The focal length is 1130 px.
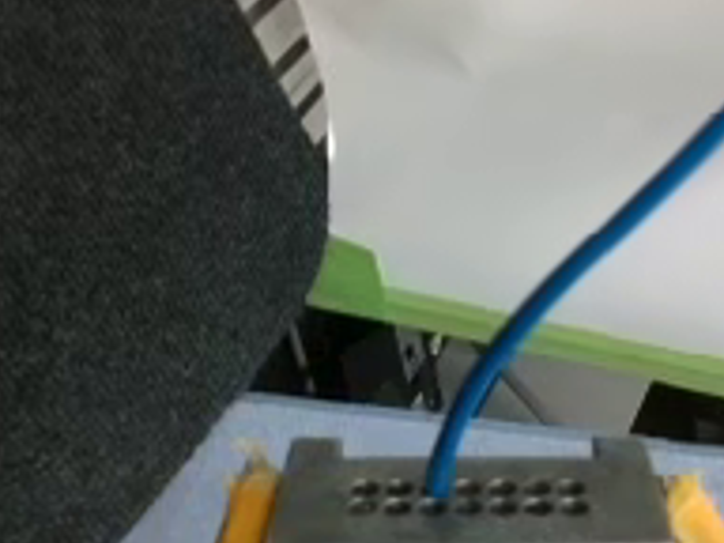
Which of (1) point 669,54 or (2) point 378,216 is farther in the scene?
(2) point 378,216

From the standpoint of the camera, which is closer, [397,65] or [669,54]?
[669,54]

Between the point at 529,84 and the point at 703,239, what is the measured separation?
0.291 feet

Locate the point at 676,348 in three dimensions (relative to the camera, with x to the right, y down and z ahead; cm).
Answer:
(13.6, 3.3, 48.0)

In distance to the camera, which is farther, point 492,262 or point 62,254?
point 492,262

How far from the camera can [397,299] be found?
0.56 meters

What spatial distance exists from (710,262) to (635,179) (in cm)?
4.4

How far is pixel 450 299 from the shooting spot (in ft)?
1.76

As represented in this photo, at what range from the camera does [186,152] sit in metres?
0.47

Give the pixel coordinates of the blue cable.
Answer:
(703, 145)

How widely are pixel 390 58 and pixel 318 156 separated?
0.249 ft

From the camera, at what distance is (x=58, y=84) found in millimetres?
432

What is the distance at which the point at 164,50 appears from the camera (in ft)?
1.53

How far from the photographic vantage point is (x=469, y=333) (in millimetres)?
546

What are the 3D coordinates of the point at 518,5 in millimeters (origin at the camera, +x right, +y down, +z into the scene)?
(57, -95, 414)

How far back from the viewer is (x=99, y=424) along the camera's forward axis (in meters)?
0.45

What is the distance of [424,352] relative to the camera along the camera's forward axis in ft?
3.40

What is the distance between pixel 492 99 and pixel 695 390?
0.515 feet
